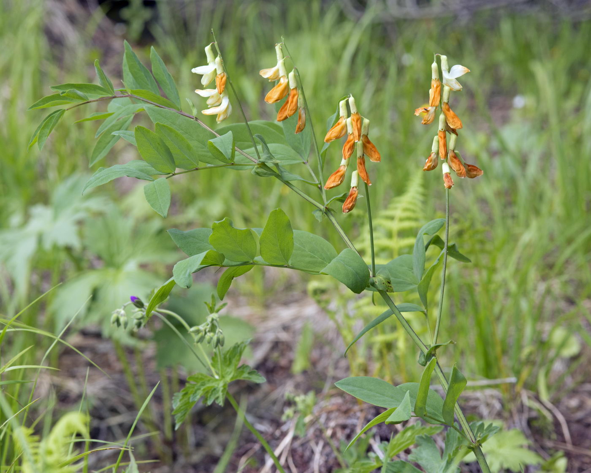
Edge to edge, the lathyrus gmelinii plant spans 27 centimetres.
Physically, the thin green stem @ x=311, y=125 is about 10 centimetres in length.
The distance separating the thin green stem @ x=311, y=125 and the orange flower @ x=289, y=101 is roughly 2 centimetres.
At full length, the flower cluster @ x=445, y=124 measures close to 8 centimetres.
Measured along its longest side, the orange flower @ x=289, y=101 is about 3 centimetres.
